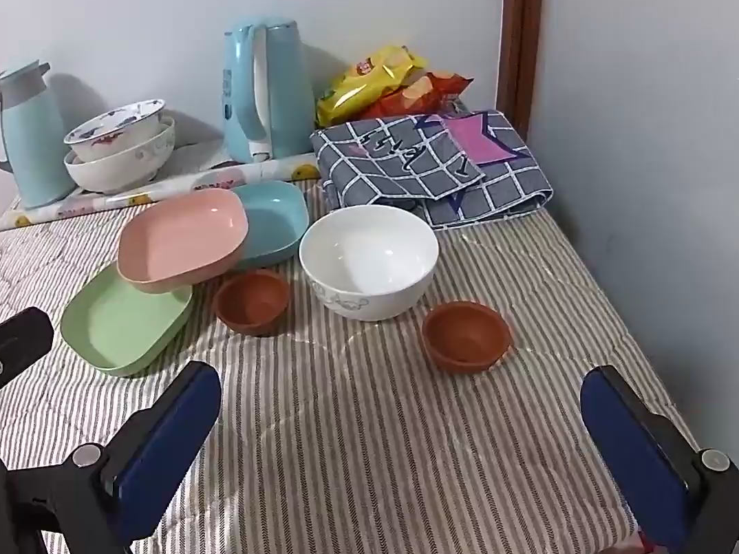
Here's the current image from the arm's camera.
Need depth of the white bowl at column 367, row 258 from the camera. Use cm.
41.6 cm
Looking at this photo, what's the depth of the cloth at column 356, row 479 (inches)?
10.5 in
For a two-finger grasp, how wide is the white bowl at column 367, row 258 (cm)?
11.8 cm
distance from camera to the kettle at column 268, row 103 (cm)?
53.0 cm
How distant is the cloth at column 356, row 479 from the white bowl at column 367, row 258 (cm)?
21.3 cm
